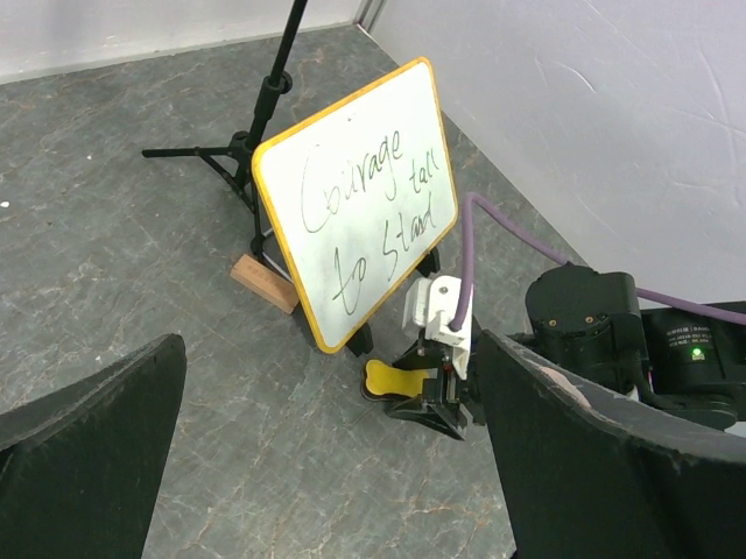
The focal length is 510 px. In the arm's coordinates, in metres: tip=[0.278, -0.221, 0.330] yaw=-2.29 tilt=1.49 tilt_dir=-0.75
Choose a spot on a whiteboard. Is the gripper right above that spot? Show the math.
Whiteboard: pixel (353, 171)
Spot straight below the gripper: (197, 520)
Gap right in the picture ≈ 0.091 m
Gap up in the picture ≈ 0.297 m
Picture right, in the arm's axes = (cos(yaw), sin(yaw)) = (cos(-2.29), sin(-2.29)) = (-0.659, -0.752)
Picture up, in the arm's axes = (-sin(yaw), cos(yaw)) = (0.752, -0.659)
Move = gap right × picture right + gap up × picture up = 0.091 × (-0.659, -0.752) + 0.297 × (0.752, -0.659) = (0.163, -0.264) m
Target = tip + move = (0.278, -0.221) + (0.163, -0.264) = (0.441, -0.485) m
Length of the move = √(0.163² + (-0.264)²) = 0.310 m
Lined up (within 0.02 m)? 0.310 ≥ 0.02, so no
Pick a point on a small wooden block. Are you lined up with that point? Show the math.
Small wooden block: pixel (250, 273)
Spot straight below the gripper: (197, 520)
Gap right in the picture ≈ 0.018 m
Gap up in the picture ≈ 0.231 m
Picture right, in the arm's axes = (cos(yaw), sin(yaw)) = (cos(-2.29), sin(-2.29)) = (-0.659, -0.752)
Picture up, in the arm's axes = (-sin(yaw), cos(yaw)) = (0.752, -0.659)
Move = gap right × picture right + gap up × picture up = 0.018 × (-0.659, -0.752) + 0.231 × (0.752, -0.659) = (0.162, -0.166) m
Target = tip + move = (0.278, -0.221) + (0.162, -0.166) = (0.440, -0.387) m
Length of the move = √(0.162² + (-0.166)²) = 0.232 m
Lined up (within 0.02 m)? 0.232 ≥ 0.02, so no
